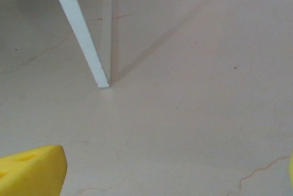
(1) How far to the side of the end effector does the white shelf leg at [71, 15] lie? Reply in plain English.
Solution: To be in line with the white shelf leg at [71, 15], the fingertips should slide 7.7 cm left.
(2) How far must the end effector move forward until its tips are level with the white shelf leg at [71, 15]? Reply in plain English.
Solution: The white shelf leg at [71, 15] lies ahead of the gripper tips, along the gripper axis, by 10.6 cm.
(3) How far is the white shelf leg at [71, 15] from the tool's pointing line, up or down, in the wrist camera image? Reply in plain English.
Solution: From the hand camera's perspective, the white shelf leg at [71, 15] is offset from the gripper centerline by 2.9 cm up.
